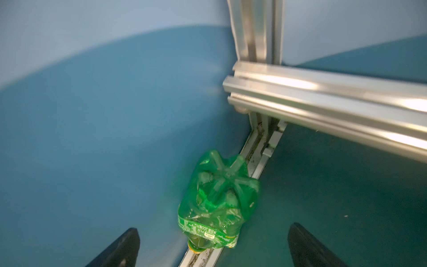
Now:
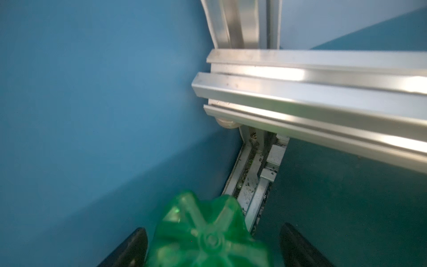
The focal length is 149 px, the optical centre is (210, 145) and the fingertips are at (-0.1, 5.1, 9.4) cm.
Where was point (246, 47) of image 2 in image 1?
[258, 61]
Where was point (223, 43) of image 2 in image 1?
[244, 57]
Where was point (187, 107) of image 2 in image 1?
[215, 97]
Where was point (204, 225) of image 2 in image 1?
[224, 167]
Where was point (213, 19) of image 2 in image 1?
[238, 41]
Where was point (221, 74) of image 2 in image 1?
[241, 78]
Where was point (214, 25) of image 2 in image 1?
[238, 45]
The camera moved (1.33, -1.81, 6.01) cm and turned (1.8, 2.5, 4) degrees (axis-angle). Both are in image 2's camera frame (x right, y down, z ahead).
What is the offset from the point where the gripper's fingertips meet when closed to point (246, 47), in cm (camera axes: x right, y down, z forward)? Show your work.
In image 1: (258, 61)
Lens distortion: small, but non-square pixels can throw off triangulation
Depth ≈ 8.7 cm
Right of the camera ≈ 2.2 cm
Down from the camera ≈ -5.3 cm
Offset = (right, down, depth) − fingertips = (2.2, -5.3, 8.7) − (-0.1, 5.1, 9.4) = (2.3, -10.4, -0.7) cm
Is that point where the fingertips would close? no
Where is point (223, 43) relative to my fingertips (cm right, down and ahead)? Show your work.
In image 1: (244, 57)
Lens distortion: small, but non-square pixels can throw off triangulation
Depth ≈ 8.8 cm
Right of the camera ≈ 0.8 cm
Down from the camera ≈ -5.6 cm
Offset = (right, down, depth) − fingertips = (0.8, -5.6, 8.8) − (-0.1, 5.1, 9.4) = (0.9, -10.7, -0.6) cm
Is that point where the fingertips would close? no
